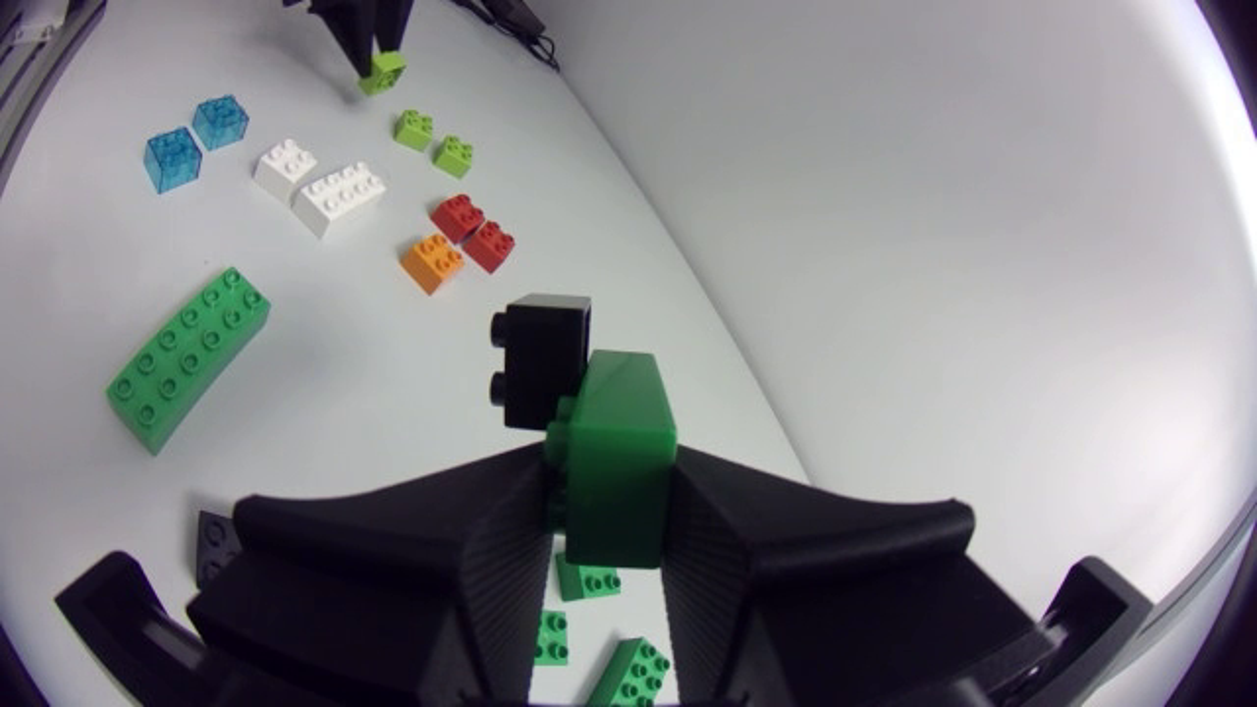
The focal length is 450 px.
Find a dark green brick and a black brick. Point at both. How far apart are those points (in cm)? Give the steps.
Dark green brick: at (613, 462), depth ~ 7.6 cm
Black brick: at (541, 362), depth ~ 10.6 cm
Offset in the image plane ~ 2.3 cm
Depth offset = 10.6 - 7.6 = 3.0 cm
Straight-line distance = sqrt(offset in the image plane**2 + depth offset**2) = sqrt(2.3**2 + 3.0**2) = 3.8 cm
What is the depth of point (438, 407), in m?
0.245
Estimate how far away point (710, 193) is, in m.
0.755
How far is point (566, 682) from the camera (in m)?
0.193
